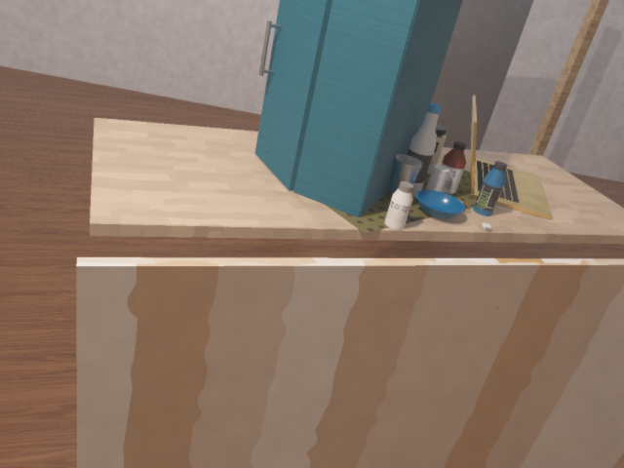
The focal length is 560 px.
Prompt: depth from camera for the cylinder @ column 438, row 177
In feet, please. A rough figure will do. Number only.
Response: 5

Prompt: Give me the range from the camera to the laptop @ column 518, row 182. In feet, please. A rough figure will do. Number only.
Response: 5

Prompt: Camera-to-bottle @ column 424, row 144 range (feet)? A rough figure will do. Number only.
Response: 4

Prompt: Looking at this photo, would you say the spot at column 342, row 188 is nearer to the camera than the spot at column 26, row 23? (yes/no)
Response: yes

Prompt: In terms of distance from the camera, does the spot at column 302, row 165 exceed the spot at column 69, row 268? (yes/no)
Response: no

